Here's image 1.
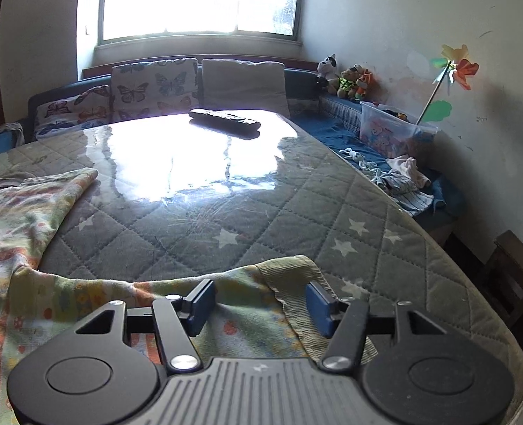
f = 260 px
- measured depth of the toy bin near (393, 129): 117.8 cm.
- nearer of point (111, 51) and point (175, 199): Point (175, 199).
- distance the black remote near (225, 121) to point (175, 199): 26.7 cm.
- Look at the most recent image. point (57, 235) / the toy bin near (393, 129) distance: 139.9 cm.
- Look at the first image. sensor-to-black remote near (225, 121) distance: 47.3 cm.
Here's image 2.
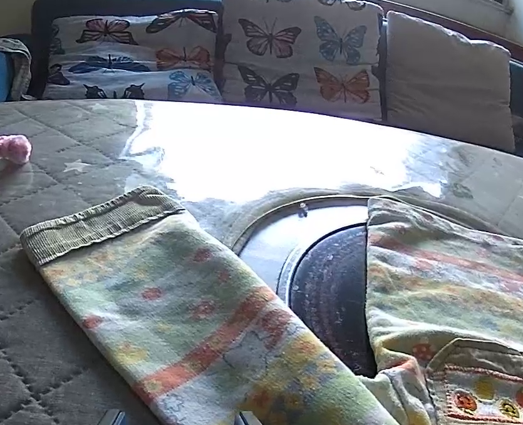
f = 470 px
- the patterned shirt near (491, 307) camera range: 27.7 cm.
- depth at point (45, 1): 155.5 cm.
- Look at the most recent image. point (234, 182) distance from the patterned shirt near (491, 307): 20.8 cm.
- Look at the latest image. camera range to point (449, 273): 30.2 cm.
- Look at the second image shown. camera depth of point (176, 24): 159.1 cm.
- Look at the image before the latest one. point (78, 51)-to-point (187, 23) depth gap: 70.7 cm.
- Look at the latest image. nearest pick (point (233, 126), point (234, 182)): Point (234, 182).
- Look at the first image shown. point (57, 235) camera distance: 19.6 cm.
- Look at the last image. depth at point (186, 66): 160.8 cm.
